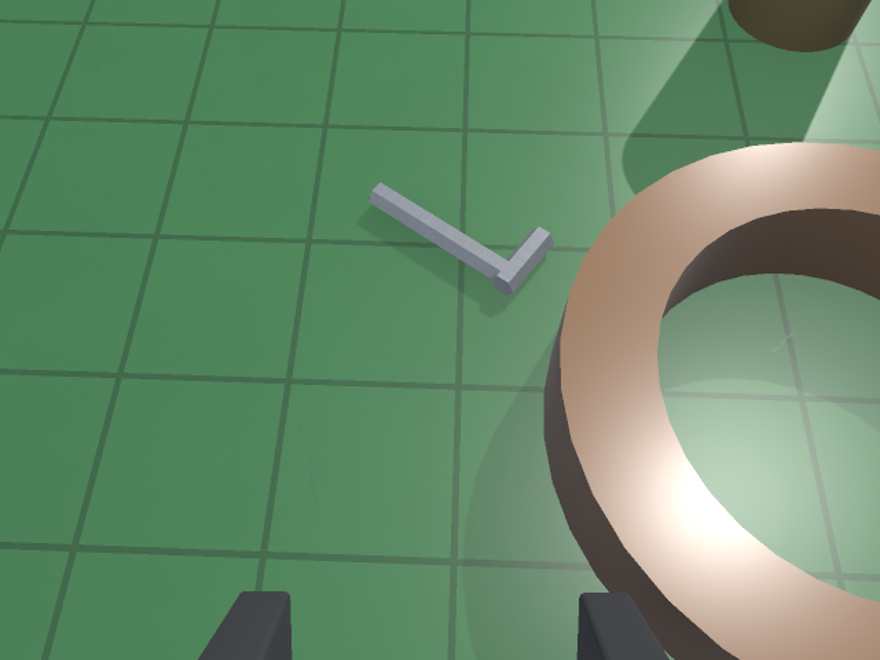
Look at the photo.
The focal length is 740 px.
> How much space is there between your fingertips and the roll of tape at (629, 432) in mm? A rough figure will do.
47 mm.
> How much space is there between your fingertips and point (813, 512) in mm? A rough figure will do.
80 mm.
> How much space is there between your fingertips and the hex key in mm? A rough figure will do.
86 mm.
